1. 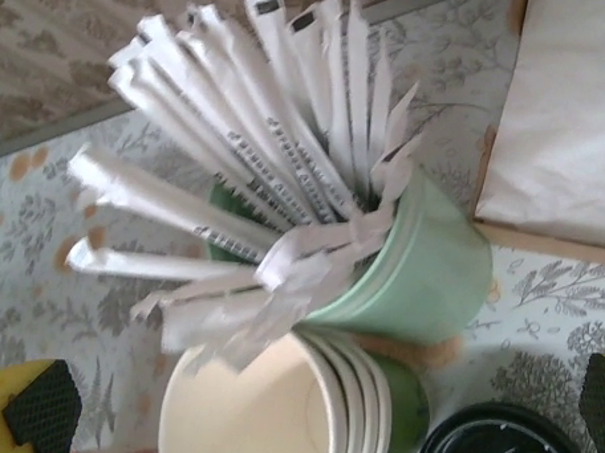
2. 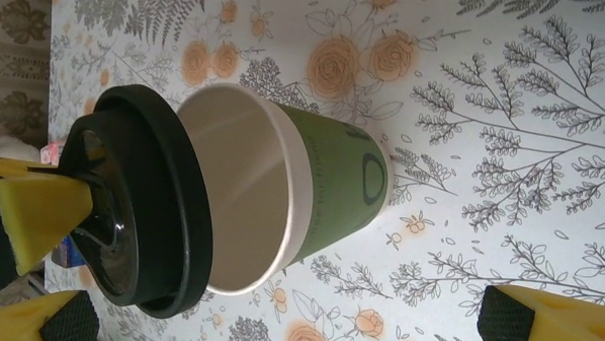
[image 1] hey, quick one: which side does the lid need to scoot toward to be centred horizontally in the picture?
left
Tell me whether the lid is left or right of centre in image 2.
left
